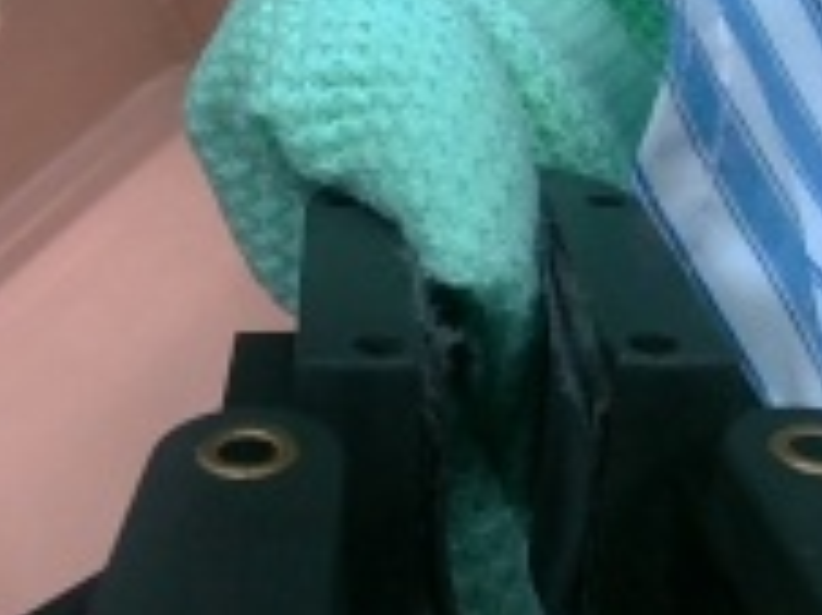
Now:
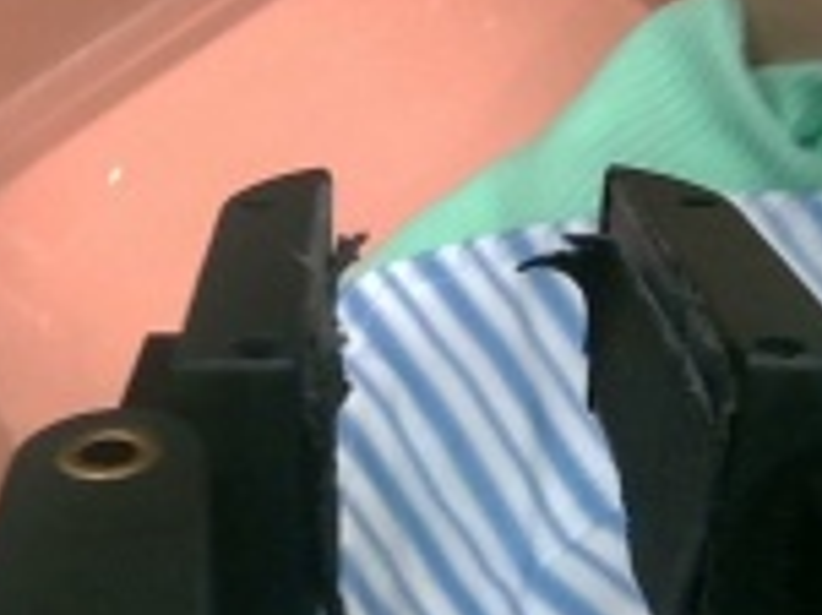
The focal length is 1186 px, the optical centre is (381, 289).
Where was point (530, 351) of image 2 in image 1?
hidden
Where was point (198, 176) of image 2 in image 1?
[31, 383]
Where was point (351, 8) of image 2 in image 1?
[149, 213]
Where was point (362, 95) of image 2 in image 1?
[164, 295]
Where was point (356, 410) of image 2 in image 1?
hidden
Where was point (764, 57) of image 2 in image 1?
hidden
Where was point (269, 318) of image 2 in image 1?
on the gripper
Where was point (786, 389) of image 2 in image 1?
on the gripper
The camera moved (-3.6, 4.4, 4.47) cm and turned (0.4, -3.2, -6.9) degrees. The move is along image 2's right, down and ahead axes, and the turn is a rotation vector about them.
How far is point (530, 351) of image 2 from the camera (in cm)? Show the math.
Same point in image 1: hidden, so can't triangulate
Estimated depth ~ 21.4 cm
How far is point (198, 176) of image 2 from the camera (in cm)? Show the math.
Same point in image 1: (31, 383)
Lens distortion: small
With the camera's turn undone = (31, 383) rotated by (-0.4, 3.2, 6.9) degrees = (93, 352)
Parallax in y = 352 - 176 = 176 px
Pixels from centre = 352 - 289 = 63 px
Depth = (focal length * move down - pixels from centre * move ahead) / parallax = (1186 * 4.4 - 63 * 4.47) / 176 = (5218.4 - 281.61) / 176 = 4936.79 / 176 = 28.0 cm
